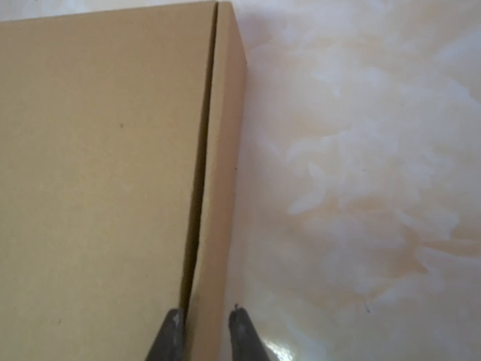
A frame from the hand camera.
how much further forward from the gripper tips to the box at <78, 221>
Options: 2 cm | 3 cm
3 cm
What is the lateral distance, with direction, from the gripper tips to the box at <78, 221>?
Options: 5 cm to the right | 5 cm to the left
5 cm to the left
